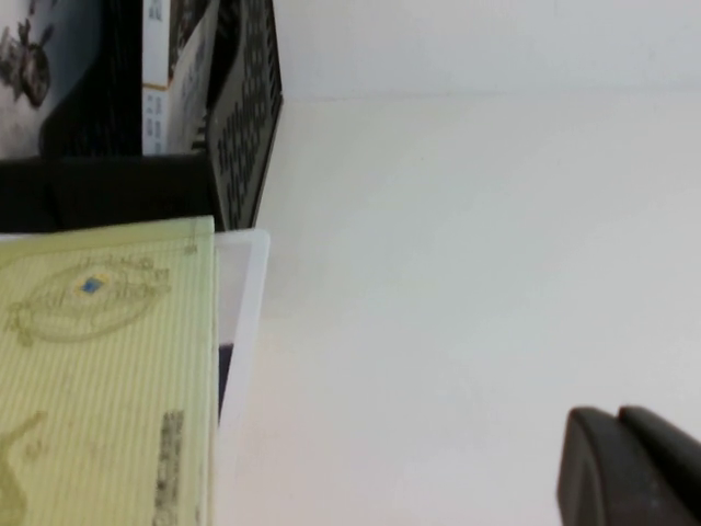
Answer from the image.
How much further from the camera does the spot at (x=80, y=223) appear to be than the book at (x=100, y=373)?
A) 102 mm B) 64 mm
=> A
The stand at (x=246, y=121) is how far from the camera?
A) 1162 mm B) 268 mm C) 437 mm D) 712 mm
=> C
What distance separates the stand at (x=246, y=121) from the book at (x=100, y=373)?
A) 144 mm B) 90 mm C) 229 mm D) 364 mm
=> C
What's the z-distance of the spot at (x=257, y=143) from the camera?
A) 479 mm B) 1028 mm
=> A
